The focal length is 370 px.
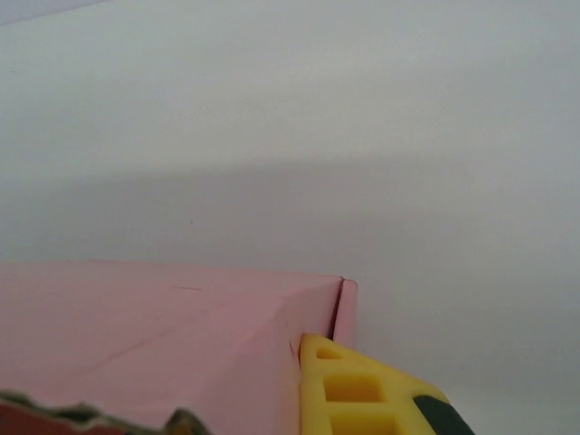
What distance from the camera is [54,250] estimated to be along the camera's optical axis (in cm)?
24.0

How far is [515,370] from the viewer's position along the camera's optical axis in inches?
6.08

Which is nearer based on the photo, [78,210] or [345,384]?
[345,384]

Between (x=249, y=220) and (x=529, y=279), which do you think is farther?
(x=249, y=220)

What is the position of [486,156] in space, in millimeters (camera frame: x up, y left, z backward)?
(35, -112, -207)

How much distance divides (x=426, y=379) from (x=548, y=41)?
0.757 ft

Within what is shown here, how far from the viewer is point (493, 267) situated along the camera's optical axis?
6.97 inches

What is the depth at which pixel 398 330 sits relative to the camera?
0.17 meters

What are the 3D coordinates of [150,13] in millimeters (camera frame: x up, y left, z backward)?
(202, 138, -359)

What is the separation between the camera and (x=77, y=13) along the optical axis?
39.1 cm

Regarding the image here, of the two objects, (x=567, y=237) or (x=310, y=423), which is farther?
(x=567, y=237)

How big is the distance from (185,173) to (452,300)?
0.18 metres

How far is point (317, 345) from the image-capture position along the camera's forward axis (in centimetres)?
8.6

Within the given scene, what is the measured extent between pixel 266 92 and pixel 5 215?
212 mm

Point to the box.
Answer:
(139, 332)

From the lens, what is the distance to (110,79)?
32.0 centimetres

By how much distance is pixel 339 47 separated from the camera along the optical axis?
0.28 meters

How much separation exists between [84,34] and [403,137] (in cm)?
34.2
